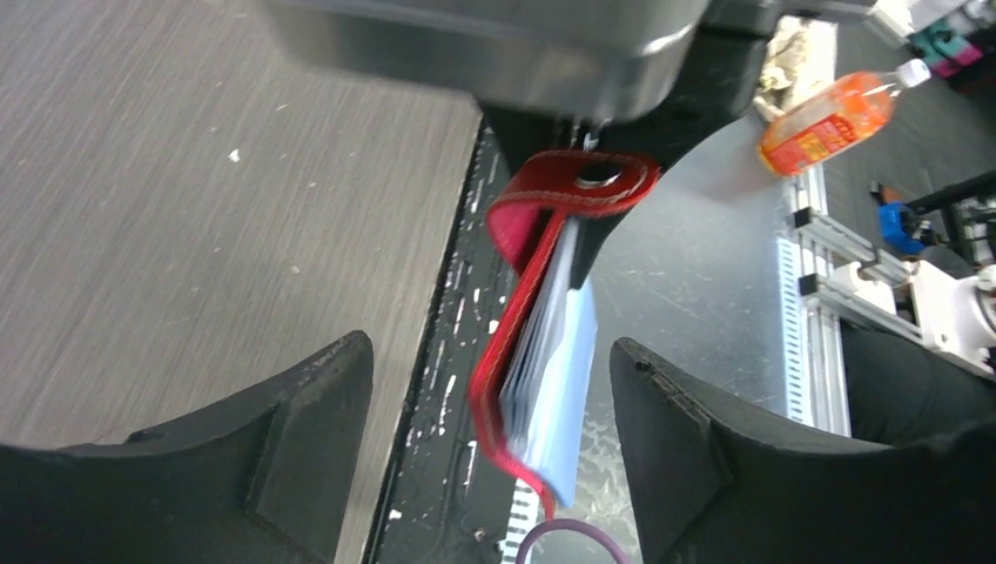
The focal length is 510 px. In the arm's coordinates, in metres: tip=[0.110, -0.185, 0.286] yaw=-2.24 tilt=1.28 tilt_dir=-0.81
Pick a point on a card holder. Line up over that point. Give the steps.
Card holder: at (572, 190)
Spot straight below the gripper: (489, 345)
Error right in the image ≈ -0.006 m (measured in the arm's xy plane; from this camera angle, the point appears right of the landing spot)
Error up in the image ≈ 0.020 m
Image right, in the arm's axes = (cos(yaw), sin(yaw)) = (cos(-2.24), sin(-2.24)) = (-0.620, -0.784)
Image up, in the arm's axes = (-sin(yaw), cos(yaw)) = (0.784, -0.620)
Move = error right × image right + error up × image up = -0.006 × (-0.620, -0.784) + 0.020 × (0.784, -0.620) = (0.019, -0.008) m
Goal = tip + move = (0.110, -0.185) + (0.019, -0.008) = (0.129, -0.193) m
Distance to move = √(0.019² + (-0.008)²) = 0.021 m
Lined up already (within 0.02 m)? 0.021 ≥ 0.02, so no
